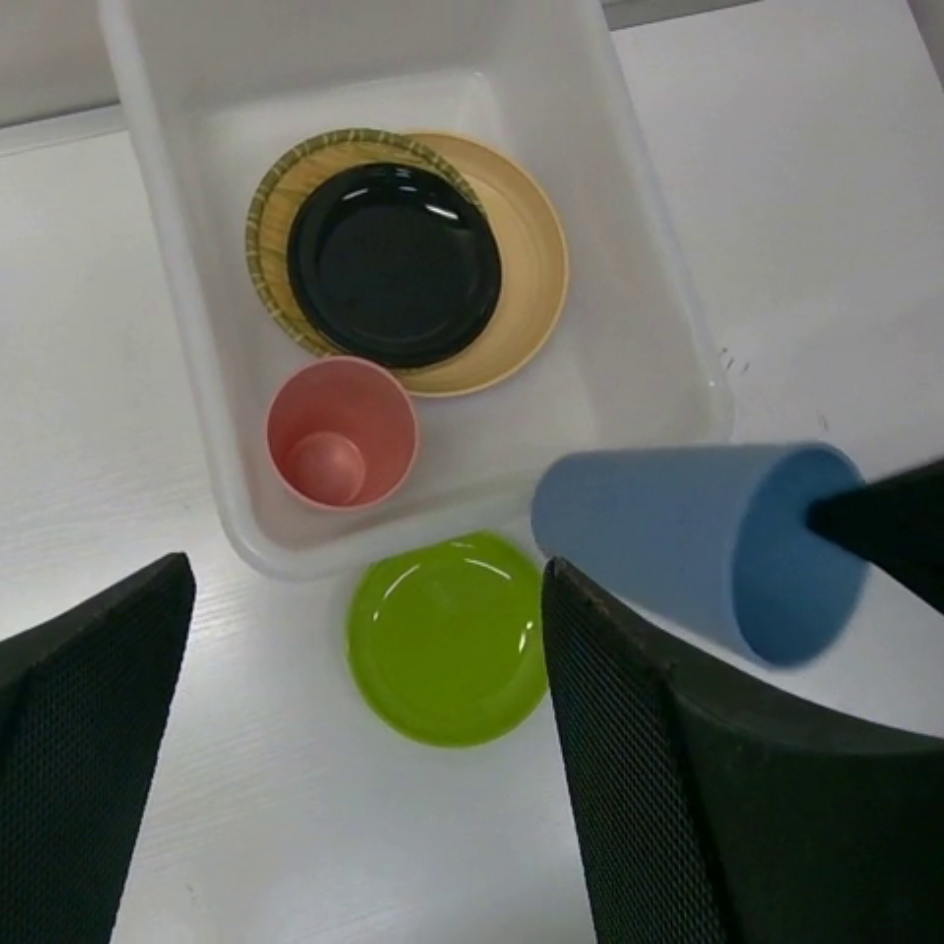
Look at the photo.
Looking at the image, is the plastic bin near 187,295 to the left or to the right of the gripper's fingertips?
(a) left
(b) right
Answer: (a)
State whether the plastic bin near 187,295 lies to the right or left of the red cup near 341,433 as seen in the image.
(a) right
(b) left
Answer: (b)
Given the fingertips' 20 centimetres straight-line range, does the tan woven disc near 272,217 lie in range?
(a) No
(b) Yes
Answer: (a)
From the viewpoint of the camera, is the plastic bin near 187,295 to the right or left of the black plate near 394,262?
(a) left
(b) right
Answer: (a)
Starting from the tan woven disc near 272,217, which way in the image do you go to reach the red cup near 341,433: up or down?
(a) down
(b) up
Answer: (a)
